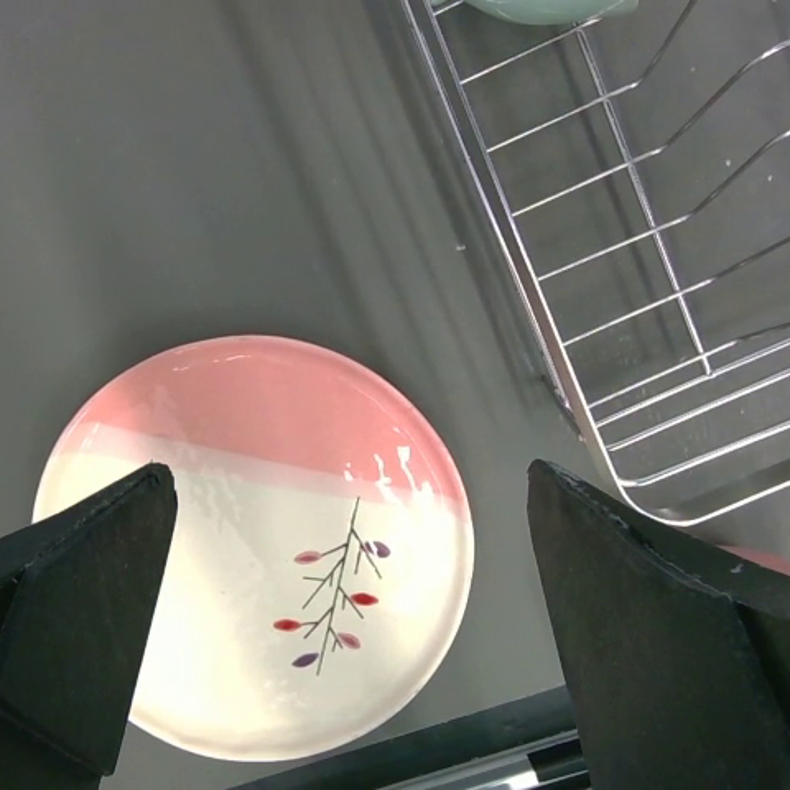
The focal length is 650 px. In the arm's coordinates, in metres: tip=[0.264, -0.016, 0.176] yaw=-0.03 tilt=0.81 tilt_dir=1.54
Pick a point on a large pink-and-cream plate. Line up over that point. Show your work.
Large pink-and-cream plate: pixel (315, 585)
Going straight down, the gripper lands at: (353, 416)
Gap right in the picture ≈ -0.019 m
Gap up in the picture ≈ -0.083 m
Picture right, in the arm's axes = (cos(yaw), sin(yaw)) = (cos(-0.03), sin(-0.03)) = (1.000, -0.030)
Picture up, in the arm's axes = (-sin(yaw), cos(yaw)) = (0.030, 1.000)
Move = gap right · picture right + gap up · picture up = -0.019 · (1.000, -0.030) + (-0.083) · (0.030, 1.000) = (-0.021, -0.082) m
New position = tip + move = (0.264, -0.016) + (-0.021, -0.082) = (0.243, -0.098) m
Distance to move = √((-0.021)² + (-0.082)²) = 0.085 m
Lined up before moving (within 0.02 m)? 0.085 ≥ 0.02, so no
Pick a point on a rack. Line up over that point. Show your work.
Rack: pixel (700, 333)
Going straight down, the gripper lands at: (353, 416)
Gap right in the picture ≈ 0.165 m
Gap up in the picture ≈ 0.038 m
Picture right, in the arm's axes = (cos(yaw), sin(yaw)) = (cos(-0.03), sin(-0.03)) = (1.000, -0.030)
Picture up, in the arm's axes = (-sin(yaw), cos(yaw)) = (0.030, 1.000)
Move = gap right · picture right + gap up · picture up = 0.165 · (1.000, -0.030) + 0.038 · (0.030, 1.000) = (0.166, 0.033) m
New position = tip + move = (0.264, -0.016) + (0.166, 0.033) = (0.430, 0.017) m
Distance to move = √(0.166² + 0.033²) = 0.169 m
Lined up before moving (within 0.02 m)? 0.169 ≥ 0.02, so no
